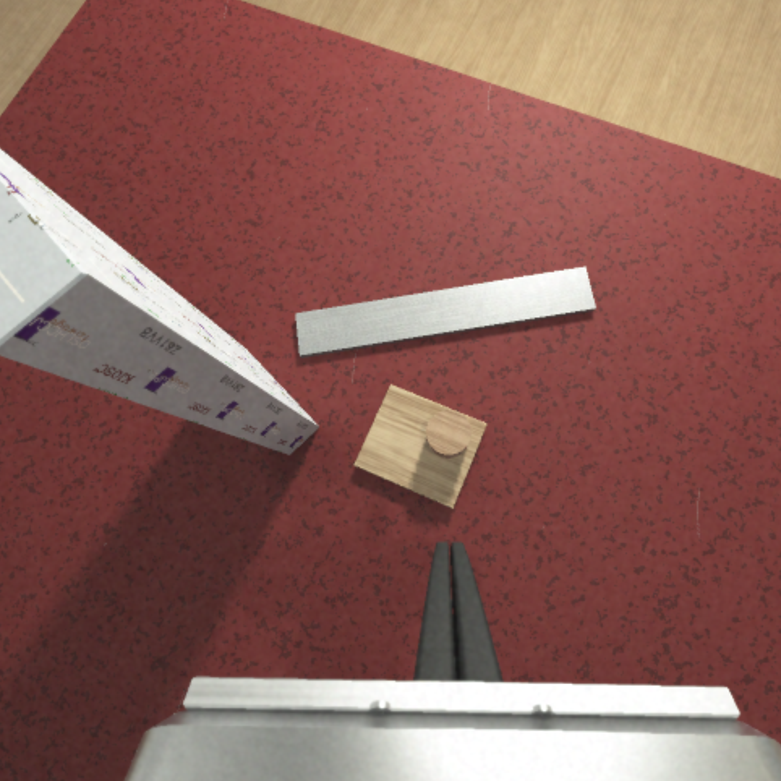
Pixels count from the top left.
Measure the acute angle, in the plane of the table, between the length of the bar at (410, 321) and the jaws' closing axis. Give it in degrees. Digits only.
10
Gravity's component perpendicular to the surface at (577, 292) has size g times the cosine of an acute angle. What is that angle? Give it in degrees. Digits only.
0
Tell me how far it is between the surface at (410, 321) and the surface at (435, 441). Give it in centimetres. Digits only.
10.1
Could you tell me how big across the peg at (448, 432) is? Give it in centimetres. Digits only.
3.0
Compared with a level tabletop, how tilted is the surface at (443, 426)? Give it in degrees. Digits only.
0
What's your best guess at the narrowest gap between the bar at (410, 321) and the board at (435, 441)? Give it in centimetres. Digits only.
3.4
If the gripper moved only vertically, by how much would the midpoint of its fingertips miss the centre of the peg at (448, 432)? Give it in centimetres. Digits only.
6.1
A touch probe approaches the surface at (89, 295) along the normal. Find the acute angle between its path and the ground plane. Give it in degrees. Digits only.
0
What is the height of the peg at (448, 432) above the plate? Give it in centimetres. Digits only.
2.4
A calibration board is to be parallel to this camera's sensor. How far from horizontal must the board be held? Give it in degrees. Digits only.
15
